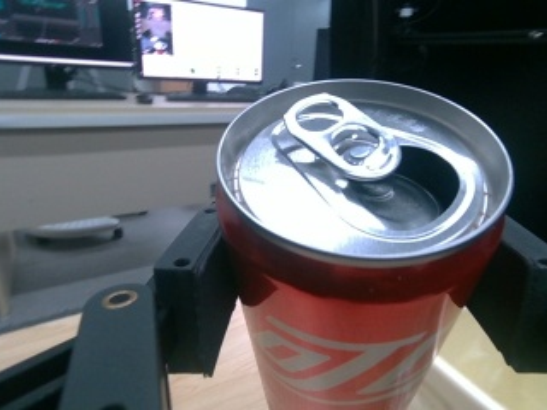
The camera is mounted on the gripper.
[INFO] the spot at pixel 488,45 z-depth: 3.9 ft
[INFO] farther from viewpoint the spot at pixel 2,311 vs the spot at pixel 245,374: the spot at pixel 2,311
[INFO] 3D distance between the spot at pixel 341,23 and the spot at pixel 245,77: 2.2 ft
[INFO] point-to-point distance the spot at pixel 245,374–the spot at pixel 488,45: 4.3 ft
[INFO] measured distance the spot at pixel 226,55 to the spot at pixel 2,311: 4.6 ft
